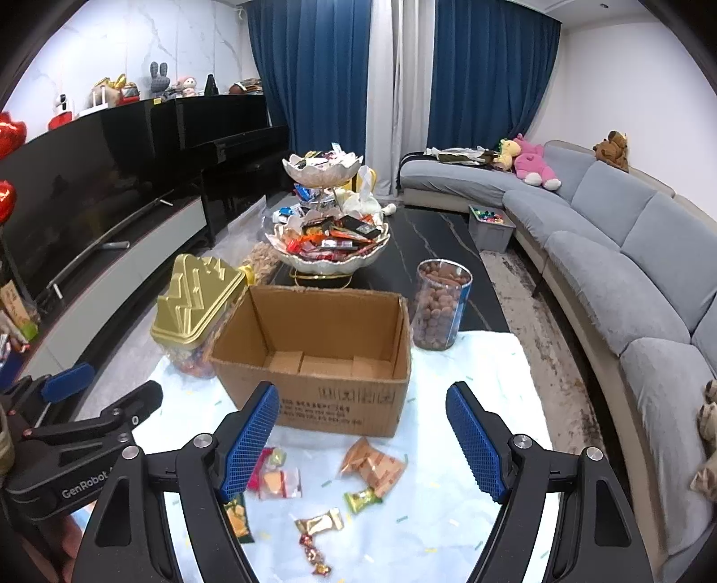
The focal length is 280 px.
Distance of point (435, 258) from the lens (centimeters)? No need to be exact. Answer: Point (435, 258) sits about 78 cm away.
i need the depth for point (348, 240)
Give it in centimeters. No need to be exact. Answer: Approximately 59 cm.
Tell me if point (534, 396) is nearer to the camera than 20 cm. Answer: Nope
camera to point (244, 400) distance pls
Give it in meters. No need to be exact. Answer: Estimated at 0.34 m.
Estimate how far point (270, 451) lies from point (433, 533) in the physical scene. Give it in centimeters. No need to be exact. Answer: ~25 cm
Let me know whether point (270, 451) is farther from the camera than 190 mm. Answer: Yep
